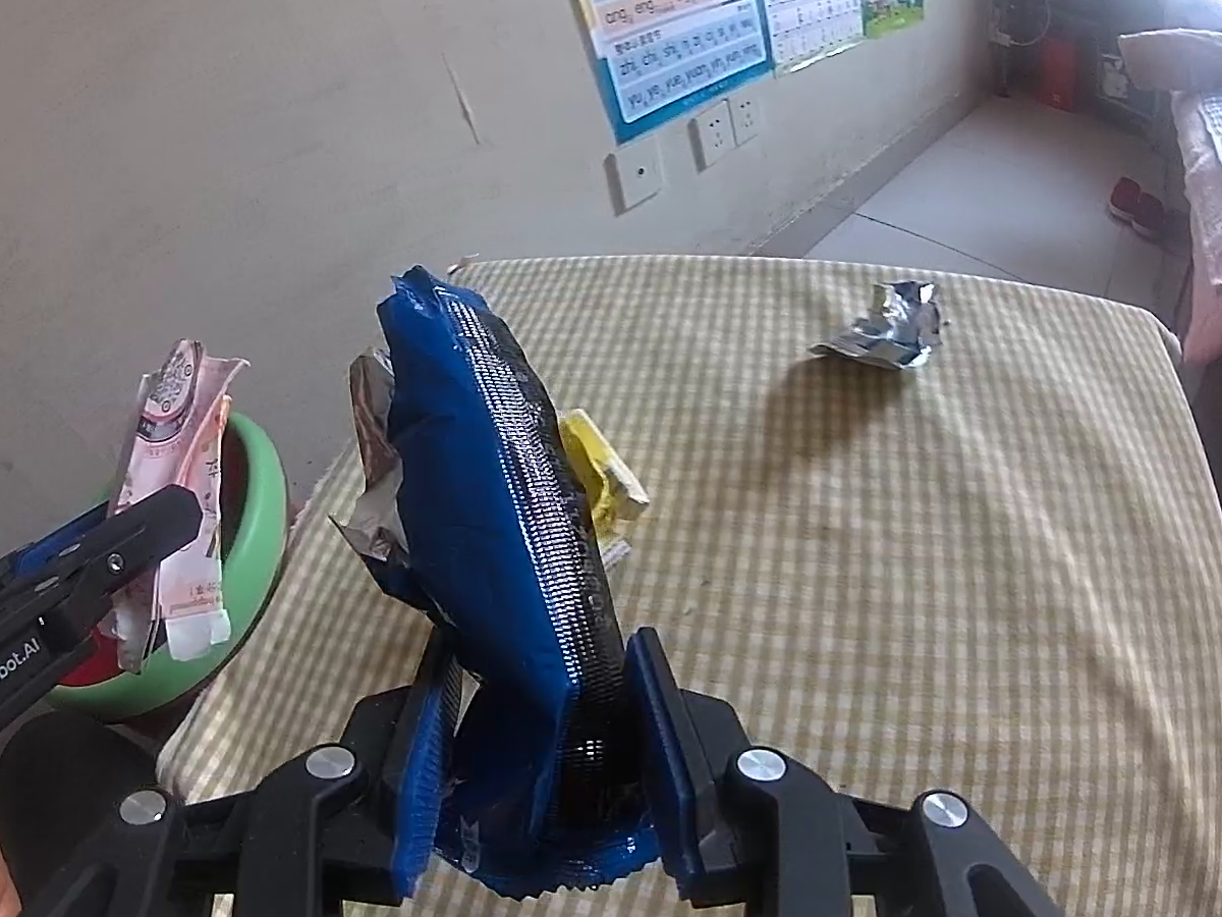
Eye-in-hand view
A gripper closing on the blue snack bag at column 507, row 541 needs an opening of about 3 cm.
